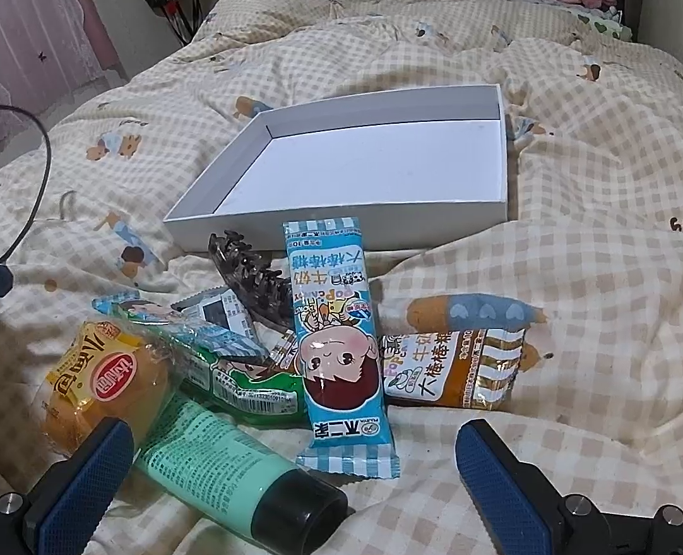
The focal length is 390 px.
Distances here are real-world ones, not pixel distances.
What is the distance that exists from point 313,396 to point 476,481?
0.080 meters

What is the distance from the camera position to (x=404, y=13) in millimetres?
692

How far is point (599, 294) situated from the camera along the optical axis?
0.463 feet

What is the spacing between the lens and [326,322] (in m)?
0.174

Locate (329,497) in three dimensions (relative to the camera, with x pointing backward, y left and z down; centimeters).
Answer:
(-11.8, 0.3, 7.5)

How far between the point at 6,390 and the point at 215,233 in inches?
7.56

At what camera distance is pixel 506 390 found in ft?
0.443

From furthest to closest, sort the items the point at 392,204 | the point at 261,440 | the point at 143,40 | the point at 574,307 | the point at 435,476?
1. the point at 143,40
2. the point at 392,204
3. the point at 261,440
4. the point at 574,307
5. the point at 435,476

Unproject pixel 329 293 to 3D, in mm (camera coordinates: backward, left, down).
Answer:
(-185, 6, 7)

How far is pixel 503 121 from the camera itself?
257 mm

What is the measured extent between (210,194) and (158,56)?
1.884 m

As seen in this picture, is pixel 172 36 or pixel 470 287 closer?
pixel 470 287

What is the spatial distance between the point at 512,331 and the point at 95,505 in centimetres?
16.2

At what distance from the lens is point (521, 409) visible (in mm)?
132

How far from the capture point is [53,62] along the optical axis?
1.120m

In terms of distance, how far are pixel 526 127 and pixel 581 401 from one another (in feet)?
0.872

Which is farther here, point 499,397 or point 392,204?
point 392,204

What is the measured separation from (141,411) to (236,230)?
0.547 feet

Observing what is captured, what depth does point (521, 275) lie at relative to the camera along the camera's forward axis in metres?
0.177

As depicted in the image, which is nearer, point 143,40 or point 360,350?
point 360,350

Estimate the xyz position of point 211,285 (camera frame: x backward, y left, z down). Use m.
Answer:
(-0.291, 0.100, 0.005)

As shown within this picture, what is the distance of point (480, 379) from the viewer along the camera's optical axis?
0.474 feet

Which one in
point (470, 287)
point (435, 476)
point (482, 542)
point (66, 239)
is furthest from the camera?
point (66, 239)
